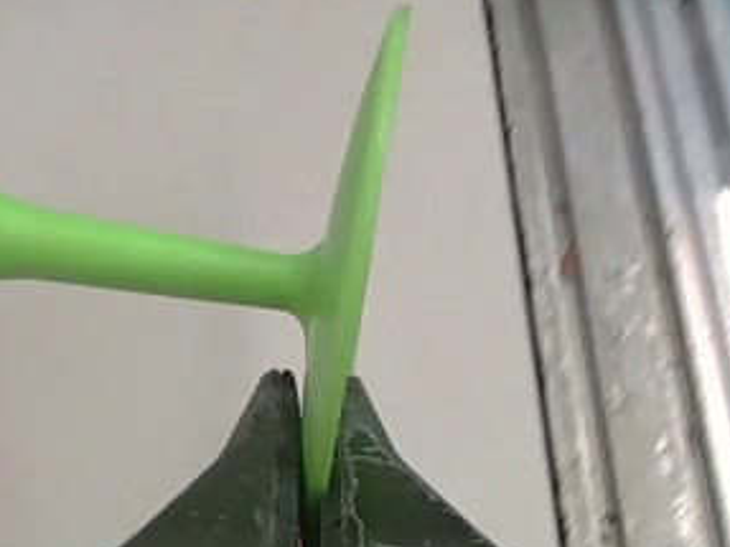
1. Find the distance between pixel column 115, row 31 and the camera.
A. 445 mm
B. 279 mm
A. 445 mm
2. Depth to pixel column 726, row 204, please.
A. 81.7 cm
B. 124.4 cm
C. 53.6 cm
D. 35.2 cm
D. 35.2 cm
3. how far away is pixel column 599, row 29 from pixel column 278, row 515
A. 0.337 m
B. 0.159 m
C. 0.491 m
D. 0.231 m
A. 0.337 m
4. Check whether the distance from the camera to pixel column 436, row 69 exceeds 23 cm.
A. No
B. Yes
B. Yes
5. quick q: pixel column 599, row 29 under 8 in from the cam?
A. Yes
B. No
B. No
